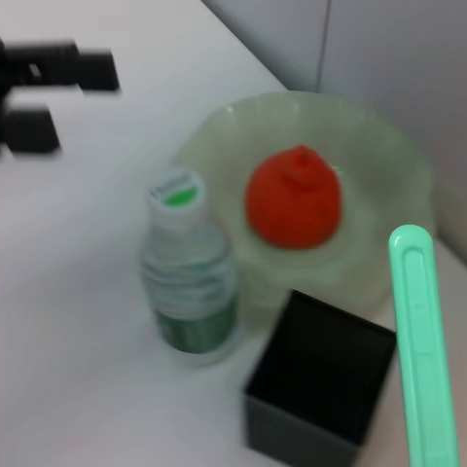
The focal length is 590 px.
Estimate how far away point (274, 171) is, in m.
0.470
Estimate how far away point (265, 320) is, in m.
0.463
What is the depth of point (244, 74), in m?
0.618
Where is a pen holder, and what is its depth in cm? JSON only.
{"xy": [319, 384], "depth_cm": 33.1}
